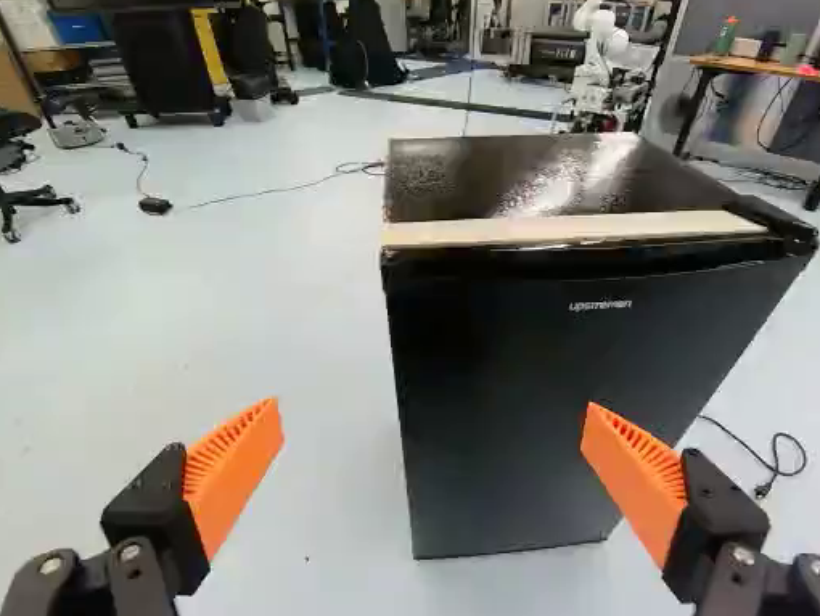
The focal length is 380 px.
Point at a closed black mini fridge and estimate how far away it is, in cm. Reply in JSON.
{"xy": [533, 390], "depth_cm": 51.8}
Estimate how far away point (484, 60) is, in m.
7.553
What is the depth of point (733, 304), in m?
0.452
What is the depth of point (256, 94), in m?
3.933
